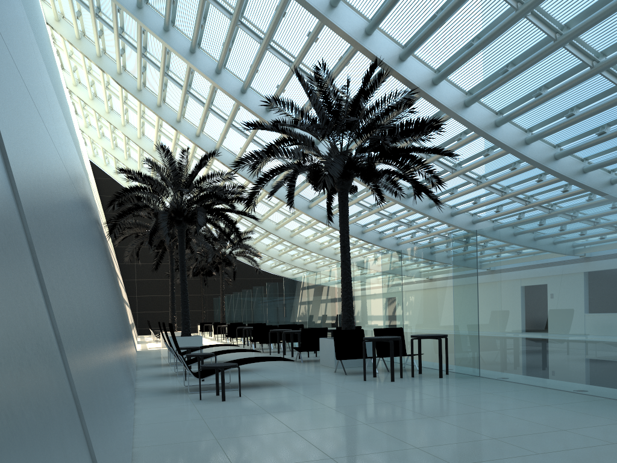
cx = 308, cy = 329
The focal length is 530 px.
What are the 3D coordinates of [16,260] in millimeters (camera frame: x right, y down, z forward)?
(-1171, -277, 2107)

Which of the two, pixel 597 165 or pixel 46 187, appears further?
pixel 597 165

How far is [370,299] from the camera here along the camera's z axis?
45.5ft

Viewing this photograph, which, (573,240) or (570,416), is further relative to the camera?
(573,240)

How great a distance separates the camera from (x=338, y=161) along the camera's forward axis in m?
10.6

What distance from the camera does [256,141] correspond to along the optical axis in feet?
66.9

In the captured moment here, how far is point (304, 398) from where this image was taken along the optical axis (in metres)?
7.72

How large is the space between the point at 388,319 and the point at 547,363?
4.57 metres

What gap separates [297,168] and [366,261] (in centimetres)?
375

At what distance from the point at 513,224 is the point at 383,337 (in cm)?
286

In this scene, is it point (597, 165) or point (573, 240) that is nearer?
point (573, 240)

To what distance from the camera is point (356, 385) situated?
29.2 ft

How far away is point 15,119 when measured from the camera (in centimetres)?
314

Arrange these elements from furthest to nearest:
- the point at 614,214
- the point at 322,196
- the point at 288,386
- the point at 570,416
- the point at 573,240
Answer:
1. the point at 322,196
2. the point at 288,386
3. the point at 573,240
4. the point at 614,214
5. the point at 570,416

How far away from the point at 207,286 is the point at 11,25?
35792 mm

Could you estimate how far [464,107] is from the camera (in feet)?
41.3

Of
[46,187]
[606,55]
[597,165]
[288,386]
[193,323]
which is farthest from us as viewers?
[193,323]

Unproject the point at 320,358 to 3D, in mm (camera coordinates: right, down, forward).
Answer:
(295, 695, 12563)

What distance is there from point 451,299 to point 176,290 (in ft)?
109

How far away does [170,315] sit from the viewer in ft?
73.1

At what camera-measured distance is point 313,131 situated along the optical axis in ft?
41.7

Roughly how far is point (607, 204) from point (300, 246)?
2420 centimetres

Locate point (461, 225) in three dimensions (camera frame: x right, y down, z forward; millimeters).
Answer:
(5734, -3892, 19641)
